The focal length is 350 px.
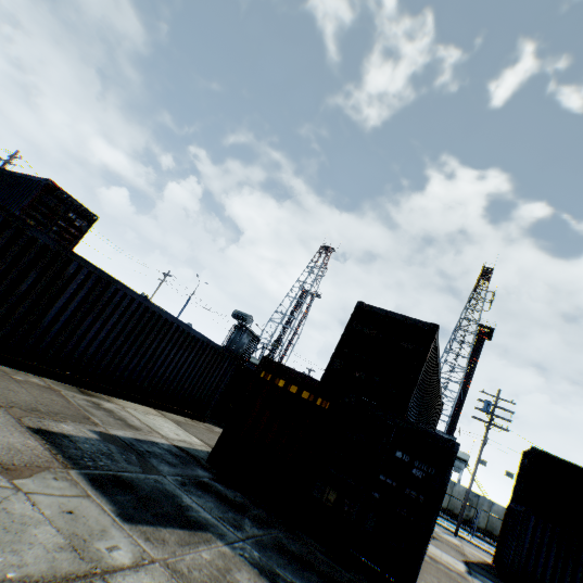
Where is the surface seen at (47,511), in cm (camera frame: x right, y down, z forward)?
(-257, 235, 377)

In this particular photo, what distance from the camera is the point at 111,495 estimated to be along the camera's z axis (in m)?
4.78

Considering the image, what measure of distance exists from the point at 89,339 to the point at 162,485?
5460mm

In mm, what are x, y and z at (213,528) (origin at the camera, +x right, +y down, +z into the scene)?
(-1179, 3647, 5310)

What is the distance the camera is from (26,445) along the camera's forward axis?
5022 mm

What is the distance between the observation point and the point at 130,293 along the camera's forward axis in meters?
10.5

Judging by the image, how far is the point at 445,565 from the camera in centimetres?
1098

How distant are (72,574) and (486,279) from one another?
60.4 metres

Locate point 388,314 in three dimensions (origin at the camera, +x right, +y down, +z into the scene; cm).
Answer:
(302, 75, 1055)

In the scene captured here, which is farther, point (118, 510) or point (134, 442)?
point (134, 442)

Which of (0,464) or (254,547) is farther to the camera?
(254,547)

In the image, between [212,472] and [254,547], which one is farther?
[212,472]

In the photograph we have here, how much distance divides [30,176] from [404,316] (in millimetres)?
17931

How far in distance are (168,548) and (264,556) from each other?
1.75m

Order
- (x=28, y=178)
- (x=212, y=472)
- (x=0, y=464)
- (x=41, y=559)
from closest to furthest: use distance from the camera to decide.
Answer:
1. (x=41, y=559)
2. (x=0, y=464)
3. (x=212, y=472)
4. (x=28, y=178)

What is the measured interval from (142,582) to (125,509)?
140cm

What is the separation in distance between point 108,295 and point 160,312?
1825mm

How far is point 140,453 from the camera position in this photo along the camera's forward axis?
277 inches

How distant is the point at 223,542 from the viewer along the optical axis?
5008 mm

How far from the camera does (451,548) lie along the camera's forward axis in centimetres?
1488

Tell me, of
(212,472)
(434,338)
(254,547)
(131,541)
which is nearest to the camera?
(131,541)

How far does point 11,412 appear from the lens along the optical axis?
19.4ft

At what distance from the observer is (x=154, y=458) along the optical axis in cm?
714
